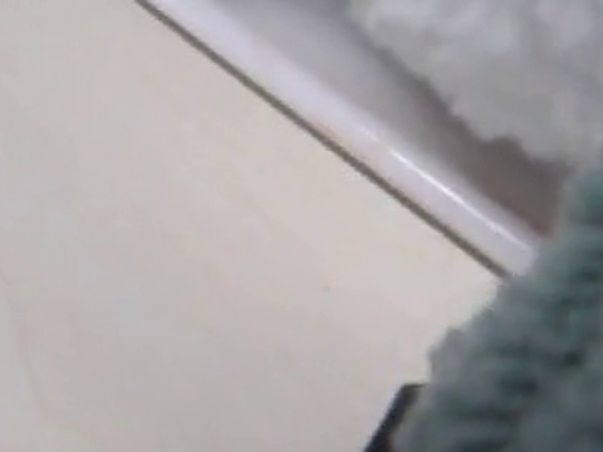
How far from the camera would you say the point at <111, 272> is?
Around 7.8 in.

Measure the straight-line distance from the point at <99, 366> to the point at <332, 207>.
Around 2.1 in.

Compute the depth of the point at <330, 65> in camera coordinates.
Around 7.4 in.

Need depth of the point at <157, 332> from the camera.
Around 7.4 in.

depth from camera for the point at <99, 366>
Around 7.5 in.

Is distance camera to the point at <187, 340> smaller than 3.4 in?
No.

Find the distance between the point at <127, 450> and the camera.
Around 7.2 in.

